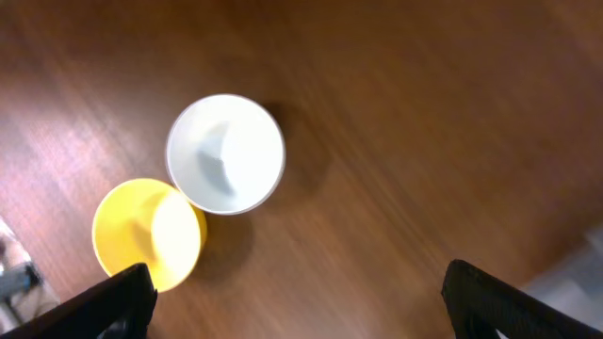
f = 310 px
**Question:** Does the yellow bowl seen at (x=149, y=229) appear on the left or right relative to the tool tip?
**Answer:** left

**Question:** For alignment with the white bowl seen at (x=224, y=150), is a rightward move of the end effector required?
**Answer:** nope

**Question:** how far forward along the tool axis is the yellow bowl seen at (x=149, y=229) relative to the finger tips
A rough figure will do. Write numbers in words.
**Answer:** twenty-two centimetres

